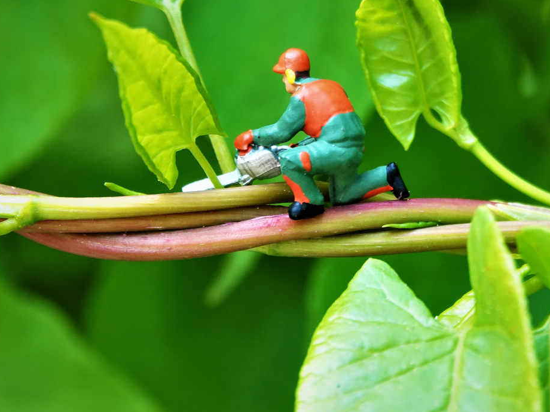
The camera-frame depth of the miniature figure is 7.5 cm.
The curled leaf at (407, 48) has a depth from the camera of 8.1 cm.
